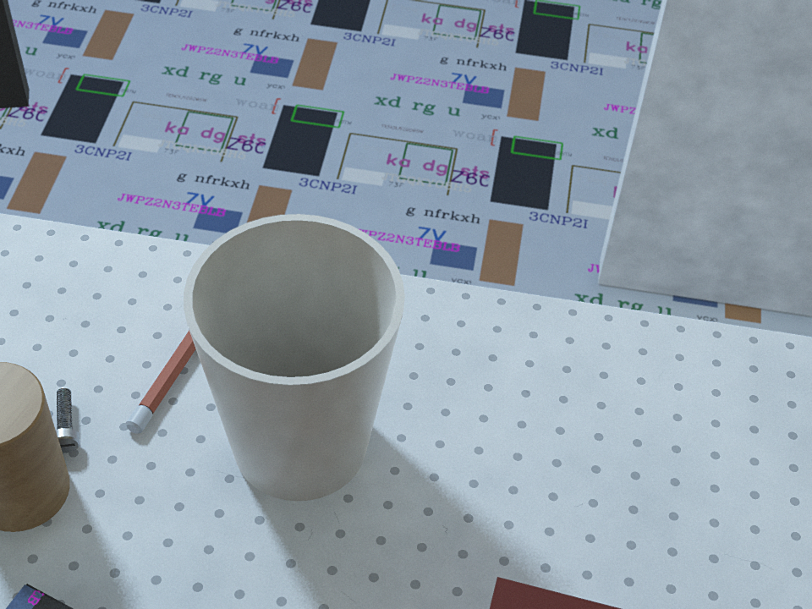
What is the distance between the camera and the cup at (295, 327) (inches)?
19.9 in.
i need the depth for the bolt at (65, 422)
(in inches)
20.1 in.
How far do you reckon the bolt at (65, 422) is from point (721, 491) (inches)?
10.2 in.
What's the camera-distance offset of point (153, 68) beyond point (721, 491) (inches)?
60.5 in.
Can you tell how far point (274, 70) is from the camera (inches)?
81.0 in.
Can you tell me whether point (271, 333) or point (345, 217) is closer to the camera?
Point (271, 333).
How far is point (263, 348) from me, looking through this camera (inches)?
20.0 in.
